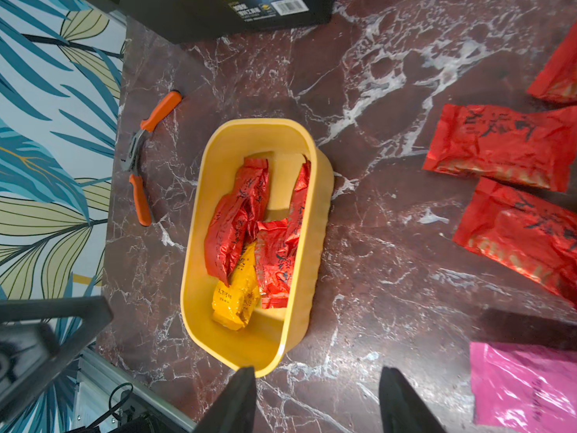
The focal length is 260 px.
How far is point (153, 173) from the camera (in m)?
0.493
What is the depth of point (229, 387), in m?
0.082
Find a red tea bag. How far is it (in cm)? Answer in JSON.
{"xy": [500, 143], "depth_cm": 19.8}
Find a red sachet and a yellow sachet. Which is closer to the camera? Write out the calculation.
Red sachet: at (515, 228), depth ~ 19.5 cm
Yellow sachet: at (235, 298), depth ~ 31.0 cm
Compare the depths: 19.5 < 31.0
Closer to the camera: red sachet
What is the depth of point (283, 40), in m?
0.352
